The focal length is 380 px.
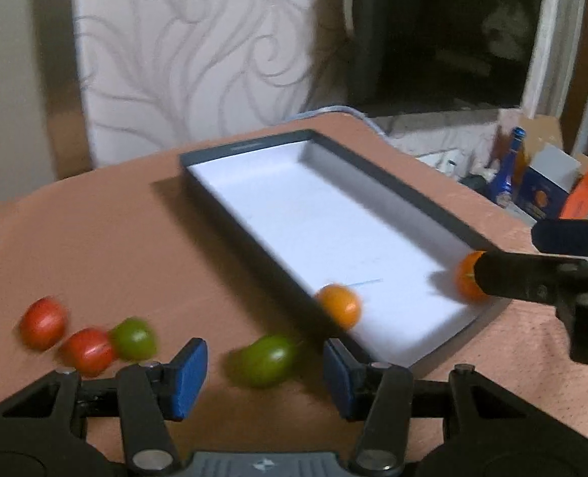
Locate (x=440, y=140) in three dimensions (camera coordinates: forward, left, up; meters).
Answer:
(1.087, -0.455, 0.305)

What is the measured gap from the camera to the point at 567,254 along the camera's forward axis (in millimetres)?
156

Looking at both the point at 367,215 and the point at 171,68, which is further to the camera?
the point at 171,68

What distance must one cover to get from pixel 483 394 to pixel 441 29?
84.5 cm

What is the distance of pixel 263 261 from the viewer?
0.870ft

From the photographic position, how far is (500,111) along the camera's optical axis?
4.111 ft

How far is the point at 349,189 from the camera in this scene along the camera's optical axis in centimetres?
41.5

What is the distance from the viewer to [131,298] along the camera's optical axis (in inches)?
10.48

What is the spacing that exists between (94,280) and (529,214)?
1445mm

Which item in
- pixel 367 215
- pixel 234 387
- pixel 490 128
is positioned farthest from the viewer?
pixel 490 128

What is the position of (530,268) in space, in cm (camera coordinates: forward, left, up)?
(13.8, -10.0, -1.1)

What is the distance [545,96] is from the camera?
1.45 meters

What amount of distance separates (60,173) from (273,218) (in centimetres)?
31.6

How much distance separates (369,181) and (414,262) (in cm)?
10.5

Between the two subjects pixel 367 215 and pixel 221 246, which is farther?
pixel 367 215

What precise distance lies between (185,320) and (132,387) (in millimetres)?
176

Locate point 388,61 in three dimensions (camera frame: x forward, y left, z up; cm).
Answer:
(66.5, -18.7, 34.5)

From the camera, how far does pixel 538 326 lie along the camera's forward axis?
279 mm

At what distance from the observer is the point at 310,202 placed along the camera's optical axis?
39.7cm

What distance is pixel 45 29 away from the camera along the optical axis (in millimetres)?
328

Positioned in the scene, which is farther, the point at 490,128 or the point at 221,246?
the point at 490,128

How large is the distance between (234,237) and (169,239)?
0.233ft

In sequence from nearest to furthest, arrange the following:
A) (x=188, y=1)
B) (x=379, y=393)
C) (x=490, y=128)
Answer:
1. (x=379, y=393)
2. (x=188, y=1)
3. (x=490, y=128)
